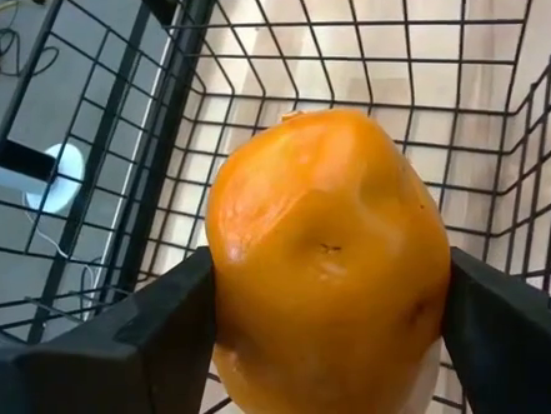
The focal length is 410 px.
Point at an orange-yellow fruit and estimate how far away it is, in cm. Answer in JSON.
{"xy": [327, 232], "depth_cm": 8.3}
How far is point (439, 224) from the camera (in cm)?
9.5
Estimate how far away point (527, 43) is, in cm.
25.4
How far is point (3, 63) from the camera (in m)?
2.002
